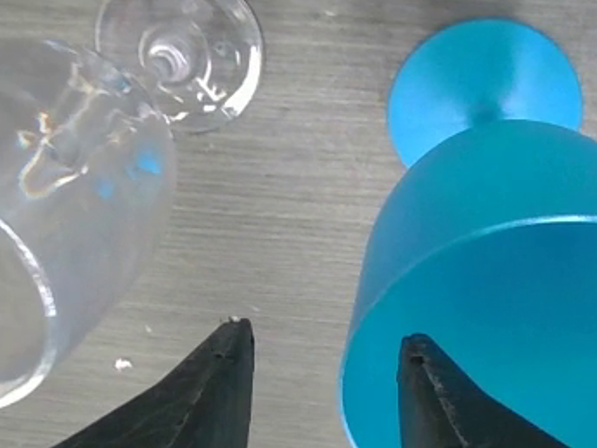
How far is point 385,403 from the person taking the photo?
0.170 meters

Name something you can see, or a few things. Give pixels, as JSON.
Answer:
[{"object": "upright blue glass", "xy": [551, 282]}]

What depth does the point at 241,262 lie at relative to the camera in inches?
13.52

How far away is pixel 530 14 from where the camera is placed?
275 millimetres

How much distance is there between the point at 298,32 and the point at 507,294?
0.137 meters

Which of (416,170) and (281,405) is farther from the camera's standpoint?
(281,405)

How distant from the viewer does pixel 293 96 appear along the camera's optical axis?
0.998 feet

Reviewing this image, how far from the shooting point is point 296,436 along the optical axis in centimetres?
38.7

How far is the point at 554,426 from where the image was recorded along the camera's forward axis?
188 millimetres

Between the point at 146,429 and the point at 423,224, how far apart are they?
8.2 cm

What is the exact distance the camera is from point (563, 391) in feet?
0.631

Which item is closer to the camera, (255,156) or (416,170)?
(416,170)

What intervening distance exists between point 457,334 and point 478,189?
0.227 ft

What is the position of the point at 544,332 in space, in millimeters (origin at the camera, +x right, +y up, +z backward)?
(68, -30, -204)

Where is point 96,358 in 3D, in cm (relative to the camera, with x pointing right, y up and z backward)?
(-10.2, -6.9, -38.4)

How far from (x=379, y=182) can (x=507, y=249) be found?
0.104 meters

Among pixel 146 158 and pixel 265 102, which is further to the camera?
pixel 265 102

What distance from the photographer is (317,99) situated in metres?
0.303
